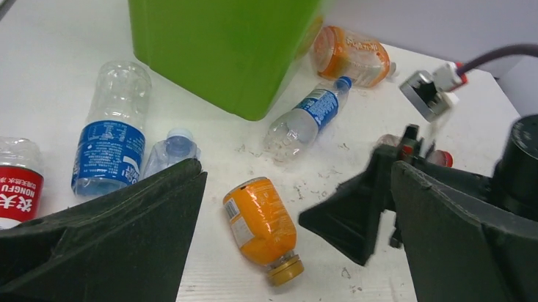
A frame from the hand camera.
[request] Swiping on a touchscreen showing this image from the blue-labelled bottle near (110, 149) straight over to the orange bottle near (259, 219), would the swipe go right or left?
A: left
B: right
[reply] B
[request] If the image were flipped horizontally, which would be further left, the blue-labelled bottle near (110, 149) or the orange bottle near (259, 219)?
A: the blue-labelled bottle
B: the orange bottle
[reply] B
